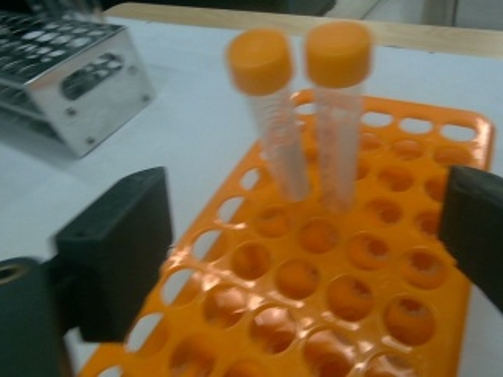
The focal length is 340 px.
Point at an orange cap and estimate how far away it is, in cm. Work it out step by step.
Location: (338, 46)
Endpoints: (338, 22), (338, 87)
Size in the image = 87 − 22 = 65 px
Actual size ≈ 2.0 cm
Distance from the camera = focal length × actual size ÷ size in the image = 340 × 2.0 ÷ 65 = 10.5 cm
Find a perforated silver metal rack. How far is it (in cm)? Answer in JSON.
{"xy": [51, 74], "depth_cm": 26.1}
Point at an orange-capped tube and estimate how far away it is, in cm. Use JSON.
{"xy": [260, 51], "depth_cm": 10.4}
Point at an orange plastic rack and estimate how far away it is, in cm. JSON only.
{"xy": [302, 291], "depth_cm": 13.8}
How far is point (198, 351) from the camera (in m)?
0.128
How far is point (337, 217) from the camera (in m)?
0.158
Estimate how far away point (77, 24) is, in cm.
31.8
